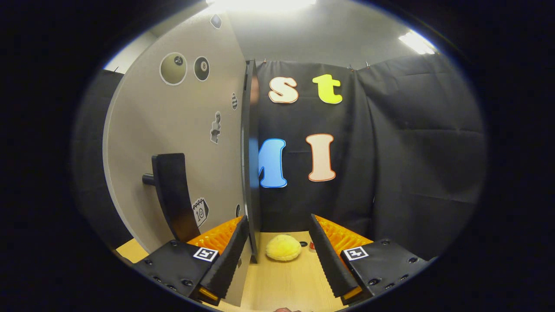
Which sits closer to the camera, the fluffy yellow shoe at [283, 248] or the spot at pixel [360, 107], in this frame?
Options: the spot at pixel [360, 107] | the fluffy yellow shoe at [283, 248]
the fluffy yellow shoe at [283, 248]
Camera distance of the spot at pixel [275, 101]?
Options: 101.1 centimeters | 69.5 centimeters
69.5 centimeters
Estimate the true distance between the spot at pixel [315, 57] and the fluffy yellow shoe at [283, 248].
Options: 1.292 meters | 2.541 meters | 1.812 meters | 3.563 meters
1.292 meters
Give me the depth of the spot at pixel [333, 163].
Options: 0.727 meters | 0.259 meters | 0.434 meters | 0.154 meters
0.727 meters
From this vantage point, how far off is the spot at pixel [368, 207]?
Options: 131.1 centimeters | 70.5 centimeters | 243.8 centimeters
70.5 centimeters
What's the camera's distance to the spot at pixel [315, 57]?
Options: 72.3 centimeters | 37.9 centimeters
72.3 centimeters
